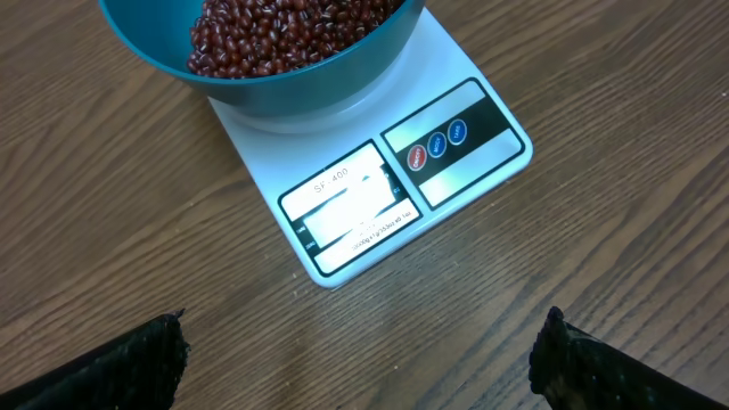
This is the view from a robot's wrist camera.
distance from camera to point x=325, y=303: 22.1 cm
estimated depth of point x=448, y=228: 22.4 cm
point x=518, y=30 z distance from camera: 25.2 cm
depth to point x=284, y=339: 21.8 cm
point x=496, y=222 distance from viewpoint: 22.2 cm
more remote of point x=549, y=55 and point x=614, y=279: point x=549, y=55
